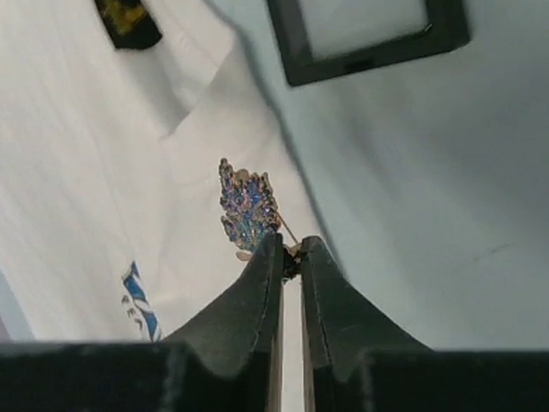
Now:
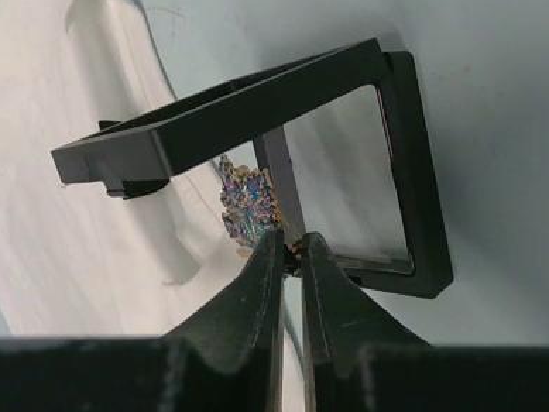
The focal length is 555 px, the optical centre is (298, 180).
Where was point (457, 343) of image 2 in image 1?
[475, 105]
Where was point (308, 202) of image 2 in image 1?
[310, 2]
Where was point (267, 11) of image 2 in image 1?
out of view
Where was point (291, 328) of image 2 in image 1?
moved
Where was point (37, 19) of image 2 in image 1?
out of view
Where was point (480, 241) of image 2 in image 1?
out of view
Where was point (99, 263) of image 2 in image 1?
[92, 162]
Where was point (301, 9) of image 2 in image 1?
out of view
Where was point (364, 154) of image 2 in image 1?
out of view
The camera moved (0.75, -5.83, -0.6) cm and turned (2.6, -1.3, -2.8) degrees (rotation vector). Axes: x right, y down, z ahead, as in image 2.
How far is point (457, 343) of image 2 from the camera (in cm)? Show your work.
Same point in image 1: (475, 105)
Lens distortion: small
Without the rotation = (475, 105) rotated by (-2.6, 1.3, 2.8) degrees = (491, 139)
Parallax in y = 139 − 343 = -204 px
Pixels from centre = 139 − 180 = -41 px
Depth = (focal length × move down − pixels from centre × move ahead) ÷ parallax = (555 × (-5.83) − (-41) × (-0.6)) ÷ (-204) = (-3235.65 − 24.6) ÷ (-204) = -3260.25 ÷ (-204) = 16.0 cm
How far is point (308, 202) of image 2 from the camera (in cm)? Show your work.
Same point in image 1: (310, 2)
Lens distortion: small
Without the rotation = (310, 2) rotated by (-2.6, 1.3, 2.8) degrees = (330, 30)
Parallax in y = 30 − 202 = -172 px
Pixels from centre = 30 − 180 = -150 px
Depth = (focal length × move down − pixels from centre × move ahead) ÷ parallax = (555 × (-5.83) − (-150) × (-0.6)) ÷ (-172) = (-3235.65 − 90) ÷ (-172) = -3325.65 ÷ (-172) = 19.3 cm
